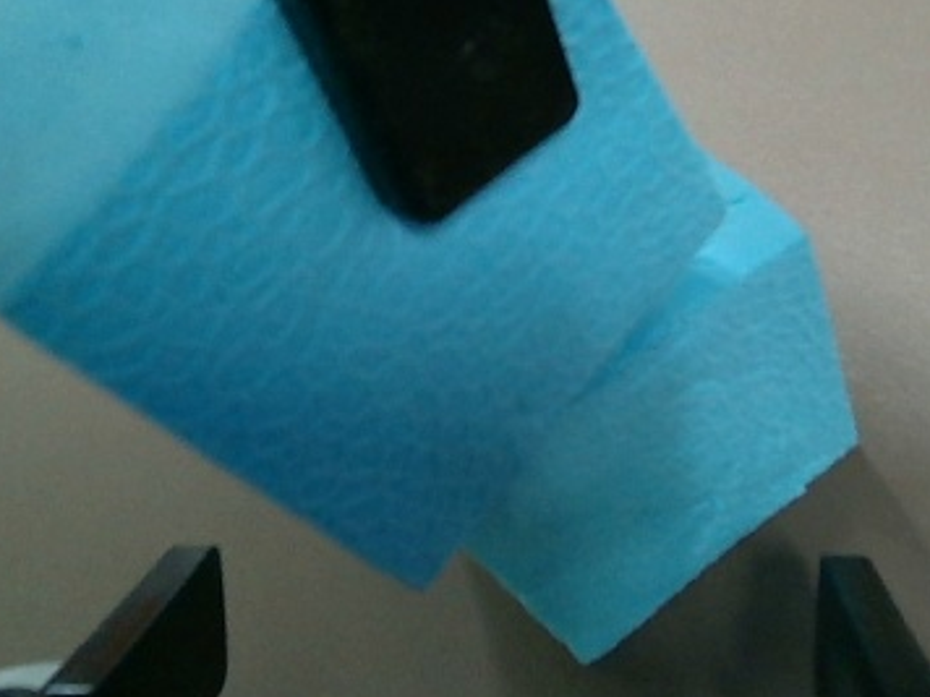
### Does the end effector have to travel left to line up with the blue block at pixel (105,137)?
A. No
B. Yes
B

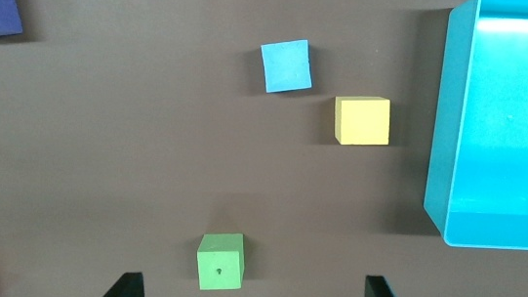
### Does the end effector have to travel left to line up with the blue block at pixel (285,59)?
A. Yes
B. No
B

